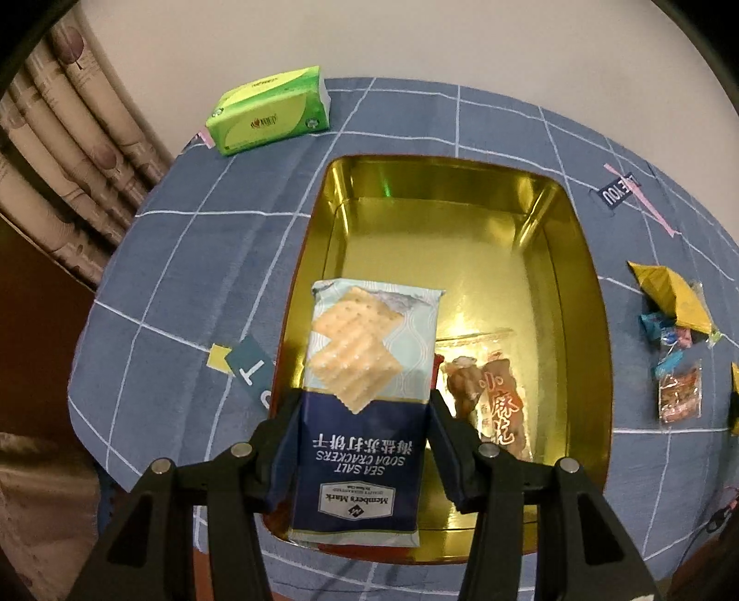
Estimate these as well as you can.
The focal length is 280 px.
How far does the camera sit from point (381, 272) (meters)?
0.196m

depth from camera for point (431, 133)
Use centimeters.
25.2cm

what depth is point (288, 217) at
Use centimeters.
22.4cm

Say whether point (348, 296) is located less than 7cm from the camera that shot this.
no

